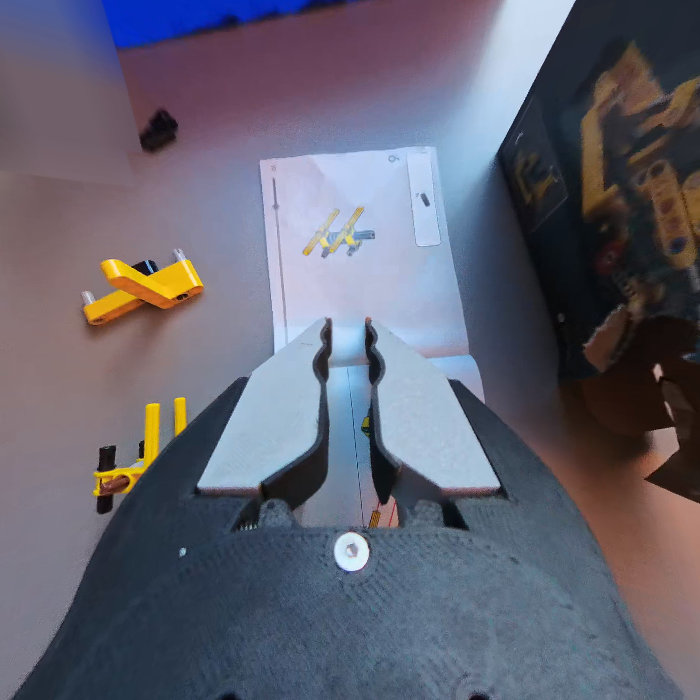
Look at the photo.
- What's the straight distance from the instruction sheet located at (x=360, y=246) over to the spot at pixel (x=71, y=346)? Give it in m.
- About 0.16 m apart.
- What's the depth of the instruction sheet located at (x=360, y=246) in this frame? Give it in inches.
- Close to 6 in.
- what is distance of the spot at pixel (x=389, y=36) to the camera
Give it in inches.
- Its depth is about 7 in.
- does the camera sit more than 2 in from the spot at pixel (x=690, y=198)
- Yes.
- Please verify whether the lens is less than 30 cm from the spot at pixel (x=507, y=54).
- Yes.
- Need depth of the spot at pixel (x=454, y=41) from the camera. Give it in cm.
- The depth is 19 cm.
